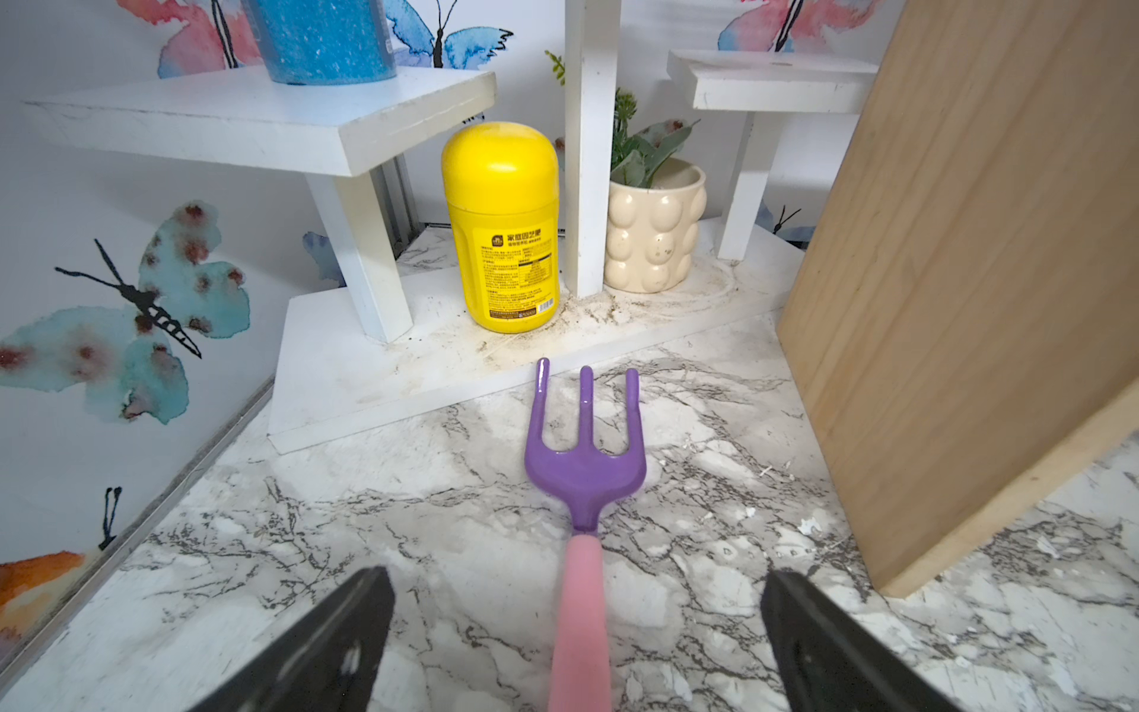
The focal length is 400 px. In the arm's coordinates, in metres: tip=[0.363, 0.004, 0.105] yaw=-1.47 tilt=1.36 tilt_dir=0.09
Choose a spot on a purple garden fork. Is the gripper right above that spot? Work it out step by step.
Purple garden fork: at (583, 476)
Where the gripper would land: (571, 682)
Error right in the picture ≈ 0.007 m
Error up in the picture ≈ 0.092 m
Picture right, in the arm's axes = (cos(yaw), sin(yaw)) = (cos(-1.47), sin(-1.47)) = (0.101, -0.995)
Picture up, in the arm's axes = (-sin(yaw), cos(yaw)) = (0.995, 0.101)
Move = error right × picture right + error up × picture up = 0.007 × (0.101, -0.995) + 0.092 × (0.995, 0.101) = (0.092, 0.002) m
New position = tip + move = (0.363, 0.004) + (0.092, 0.002) = (0.455, 0.006) m
Length of the move = √(0.092² + 0.002²) = 0.092 m
Lined up (within 0.02 m)? 0.092 ≥ 0.02, so no
